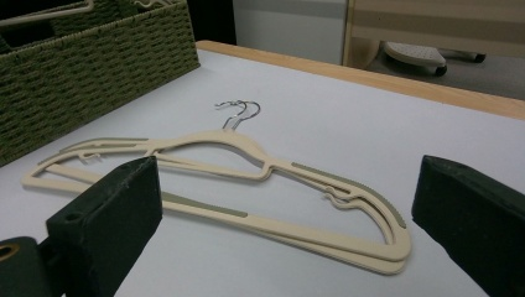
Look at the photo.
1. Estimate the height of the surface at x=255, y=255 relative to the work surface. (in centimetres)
About 0.0 centimetres.
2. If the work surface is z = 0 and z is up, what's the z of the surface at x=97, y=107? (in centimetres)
About 1.7 centimetres.
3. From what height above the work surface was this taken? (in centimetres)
About 20.8 centimetres.
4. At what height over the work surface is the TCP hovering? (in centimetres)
About 13.1 centimetres.
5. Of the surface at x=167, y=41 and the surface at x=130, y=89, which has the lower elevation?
The surface at x=130, y=89.
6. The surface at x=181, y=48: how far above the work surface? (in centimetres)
About 4.9 centimetres.
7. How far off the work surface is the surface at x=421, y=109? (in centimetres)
About 0.0 centimetres.
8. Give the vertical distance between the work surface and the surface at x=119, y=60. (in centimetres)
About 6.8 centimetres.
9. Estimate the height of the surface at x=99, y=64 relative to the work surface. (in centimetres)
About 7.3 centimetres.
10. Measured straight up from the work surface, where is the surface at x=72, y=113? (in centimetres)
About 2.5 centimetres.
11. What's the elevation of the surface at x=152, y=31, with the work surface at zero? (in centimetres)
About 9.1 centimetres.
